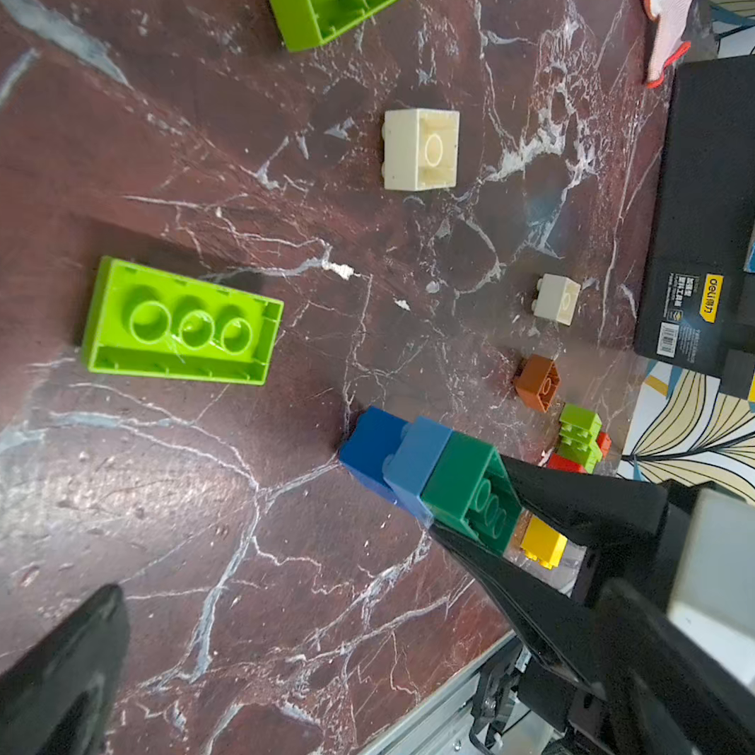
Q: How far is the flat lime green brick at <183, 333> in front of your fingers, counting only the direction they point (centimetres)? Number only.
A: 8.4
Q: Is the orange brick at <538, 382> further left than the gripper is?
A: no
Q: how far forward must the claw go to be level with the orange brick at <538, 382>
Give it in centimetres. Number only.
A: 25.4
Q: Is the dark green lego brick at <469, 505> beyond where the jaws end up after a 4 cm advance along their pointing direction?
A: yes
Q: The flat lime green brick at <183, 333> — how much sideways and how much up or down to line up (centimetres)? Number only. Use signs: + is right and down.
A: (-6.2, -1.4)
Q: Along the gripper's forward direction, how far do the fingertips have left to the small cream brick at <558, 300> (centimetres)? Number only.
A: 27.6
